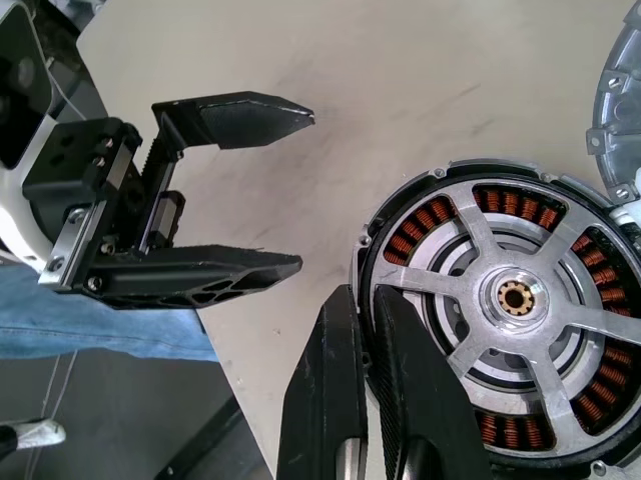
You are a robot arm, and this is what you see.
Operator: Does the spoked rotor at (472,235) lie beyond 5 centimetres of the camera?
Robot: yes
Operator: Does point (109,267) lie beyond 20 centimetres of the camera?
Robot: no
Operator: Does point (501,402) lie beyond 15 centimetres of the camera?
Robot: no
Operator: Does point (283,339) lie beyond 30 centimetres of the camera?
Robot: no
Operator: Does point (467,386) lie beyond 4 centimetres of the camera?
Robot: yes
